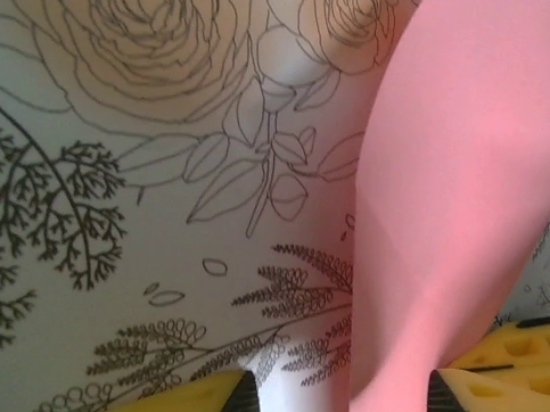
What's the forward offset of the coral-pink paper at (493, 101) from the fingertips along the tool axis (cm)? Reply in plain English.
The coral-pink paper at (493, 101) lies ahead of the gripper tips, along the gripper axis, by 5.4 centimetres.
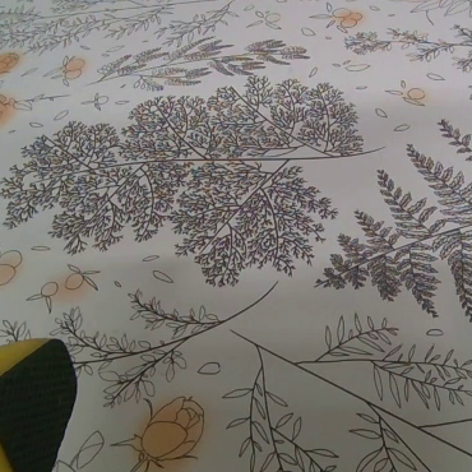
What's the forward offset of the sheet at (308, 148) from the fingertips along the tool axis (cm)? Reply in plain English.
The sheet at (308, 148) lies ahead of the gripper tips, along the gripper axis, by 12.5 centimetres.
